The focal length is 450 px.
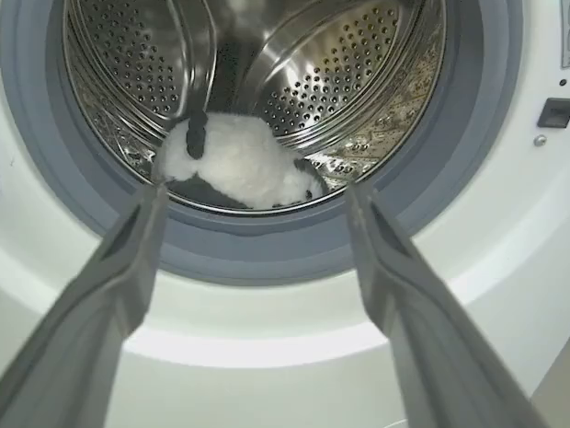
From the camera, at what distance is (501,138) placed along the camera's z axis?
0.334 metres

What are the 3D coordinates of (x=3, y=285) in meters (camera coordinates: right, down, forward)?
(-0.219, 0.056, 0.344)

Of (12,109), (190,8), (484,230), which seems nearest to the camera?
(12,109)

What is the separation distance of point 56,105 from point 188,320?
0.711 ft

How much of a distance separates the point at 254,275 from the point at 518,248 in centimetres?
21.9

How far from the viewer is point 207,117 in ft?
1.680

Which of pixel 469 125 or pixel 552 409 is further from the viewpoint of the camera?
pixel 552 409

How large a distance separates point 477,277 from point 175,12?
1.681 feet

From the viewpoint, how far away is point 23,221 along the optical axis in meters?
0.334

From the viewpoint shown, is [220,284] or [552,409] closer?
[220,284]

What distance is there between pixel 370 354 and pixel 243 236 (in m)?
0.160

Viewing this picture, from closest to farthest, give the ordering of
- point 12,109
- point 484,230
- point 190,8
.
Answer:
point 12,109, point 484,230, point 190,8

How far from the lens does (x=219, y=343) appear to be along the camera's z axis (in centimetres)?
42.4

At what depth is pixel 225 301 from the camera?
0.402 m

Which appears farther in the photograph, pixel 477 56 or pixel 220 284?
pixel 220 284

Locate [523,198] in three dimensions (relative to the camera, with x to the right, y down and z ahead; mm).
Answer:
(190, -13, 366)

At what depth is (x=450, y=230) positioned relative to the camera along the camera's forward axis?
0.380 meters

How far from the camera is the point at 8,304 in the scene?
353mm

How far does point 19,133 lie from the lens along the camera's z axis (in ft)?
0.964

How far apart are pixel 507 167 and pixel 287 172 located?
251 mm

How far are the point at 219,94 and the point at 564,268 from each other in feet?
1.629

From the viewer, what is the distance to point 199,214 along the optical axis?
436 mm

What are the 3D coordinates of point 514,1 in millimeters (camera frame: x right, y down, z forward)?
(142, -132, 271)
